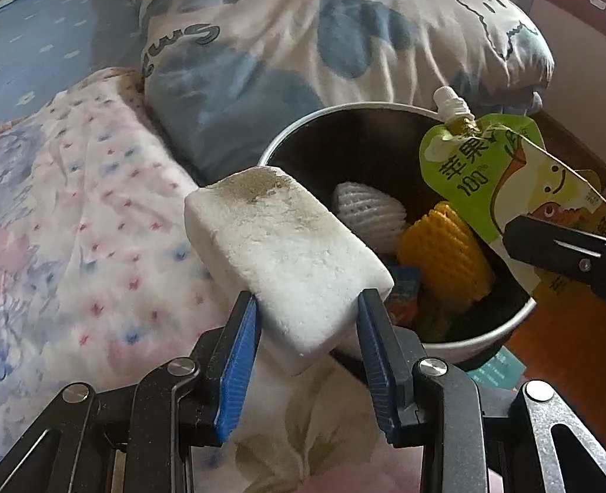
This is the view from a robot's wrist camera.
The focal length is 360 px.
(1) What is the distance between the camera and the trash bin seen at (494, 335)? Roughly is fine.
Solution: About 16cm.
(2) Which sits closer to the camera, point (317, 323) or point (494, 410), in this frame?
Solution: Point (494, 410).
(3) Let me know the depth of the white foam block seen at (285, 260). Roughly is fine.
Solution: About 12cm.
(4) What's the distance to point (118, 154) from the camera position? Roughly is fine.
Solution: About 25cm.
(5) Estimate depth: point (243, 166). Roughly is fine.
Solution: About 28cm.
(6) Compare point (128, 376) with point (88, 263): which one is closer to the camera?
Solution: Point (128, 376).
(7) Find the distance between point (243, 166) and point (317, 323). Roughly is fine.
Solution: About 20cm.
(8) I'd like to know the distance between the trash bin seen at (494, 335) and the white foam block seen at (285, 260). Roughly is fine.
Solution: About 12cm.
